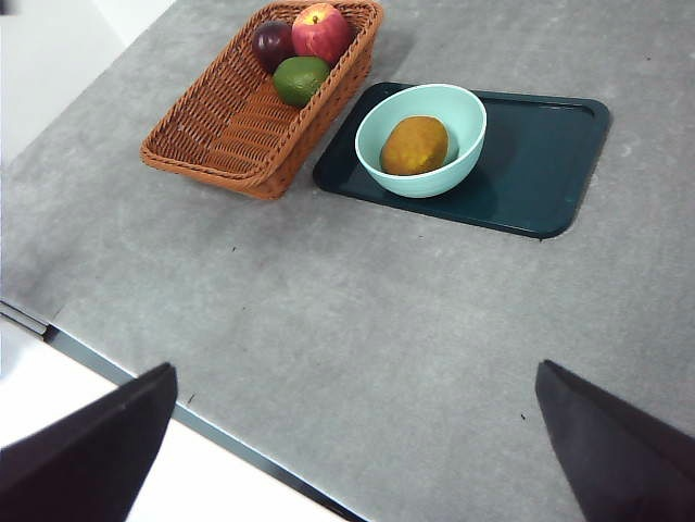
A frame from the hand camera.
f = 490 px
Input: Fingertips to the brownish-orange fruit: how far? A rough figure will do. Use a full sentence.
Output: From the fingertips, the distance to the brownish-orange fruit comes to 36 cm.
Input: Give the up/down error between the gripper's forward axis and the mint-green bowl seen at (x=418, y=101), measured in the wrist camera view. A rough figure will do. Use a full sentence.
Output: The vertical component of the mint-green bowl's offset from the gripper axis, in the wrist image, is 4 cm up.
Input: Is the flat rectangular tray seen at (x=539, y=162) at a distance of less than 30 cm from the tips of the gripper fingers?
Output: nope
